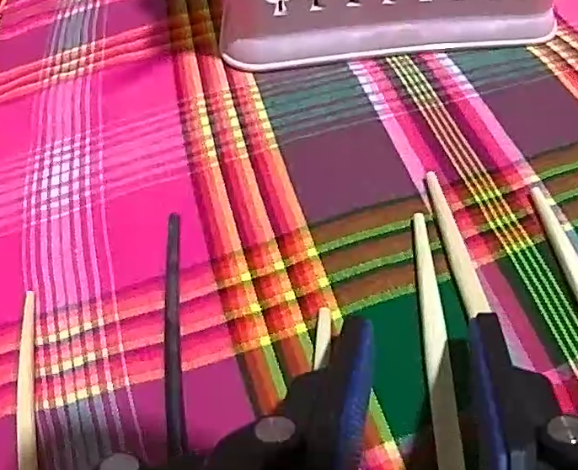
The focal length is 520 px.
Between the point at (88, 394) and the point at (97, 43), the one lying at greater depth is the point at (97, 43).
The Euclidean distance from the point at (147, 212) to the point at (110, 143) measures thirty-eight millimetres.
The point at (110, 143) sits one hundred eighty-three millimetres from the camera.
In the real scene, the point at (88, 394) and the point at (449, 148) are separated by one hundred thirty-six millimetres, point to point.
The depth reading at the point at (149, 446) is one hundred twenty-five millimetres.
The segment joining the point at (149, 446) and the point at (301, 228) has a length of seventy-seven millimetres.
